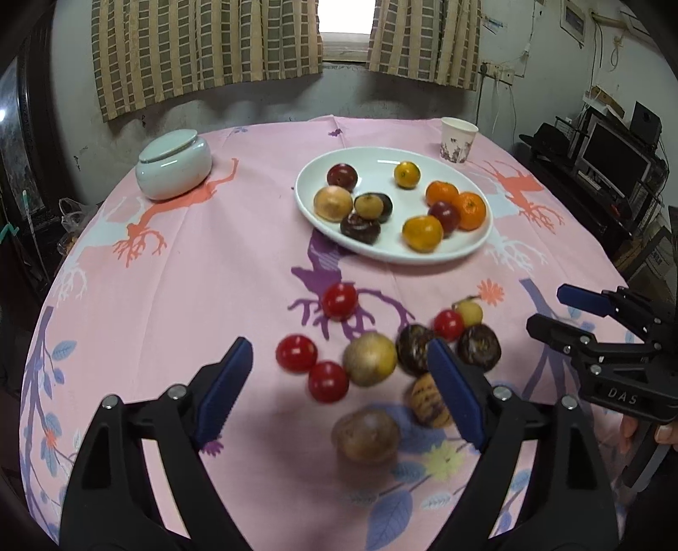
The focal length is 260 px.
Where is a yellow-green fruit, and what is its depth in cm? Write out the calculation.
Pixel: (370, 358)
Opposite edges: (346, 372), (394, 345)
Span in pixels = √((394 − 346)² + (372 − 345)²) = 55 px
Real span ≈ 3.9 cm
Depth = focal length × real span / span in pixels = 260 × 3.9 / 55 = 18.4 cm
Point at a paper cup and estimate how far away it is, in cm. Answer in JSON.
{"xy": [460, 132], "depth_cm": 37.4}
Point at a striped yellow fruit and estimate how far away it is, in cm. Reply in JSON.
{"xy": [427, 404], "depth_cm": 14.8}
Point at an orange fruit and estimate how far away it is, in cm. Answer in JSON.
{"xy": [406, 175], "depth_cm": 33.4}
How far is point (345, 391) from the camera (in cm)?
16.8
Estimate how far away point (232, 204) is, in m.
0.323
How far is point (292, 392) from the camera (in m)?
0.179
